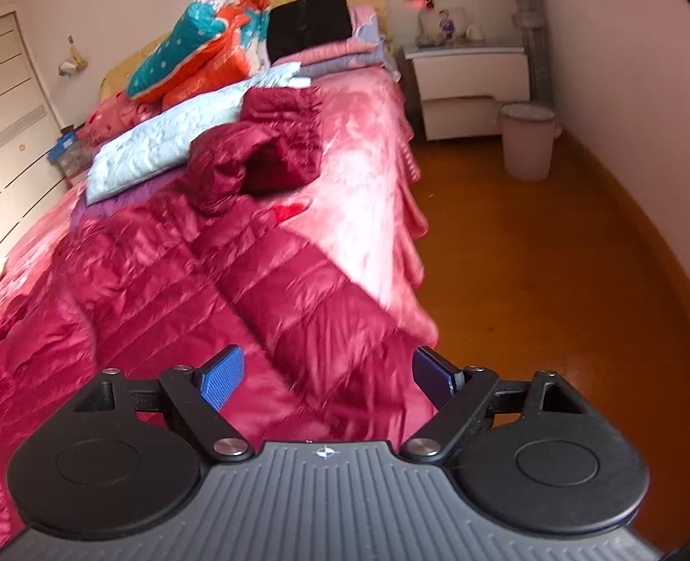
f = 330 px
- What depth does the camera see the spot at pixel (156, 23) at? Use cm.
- 126.9 cm
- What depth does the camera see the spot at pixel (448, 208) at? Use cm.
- 110.6 cm
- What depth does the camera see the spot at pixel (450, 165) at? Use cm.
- 131.8 cm
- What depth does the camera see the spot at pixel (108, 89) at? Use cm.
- 150.0 cm
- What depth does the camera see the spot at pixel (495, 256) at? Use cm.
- 89.4 cm
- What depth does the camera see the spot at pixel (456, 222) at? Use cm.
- 104.5 cm
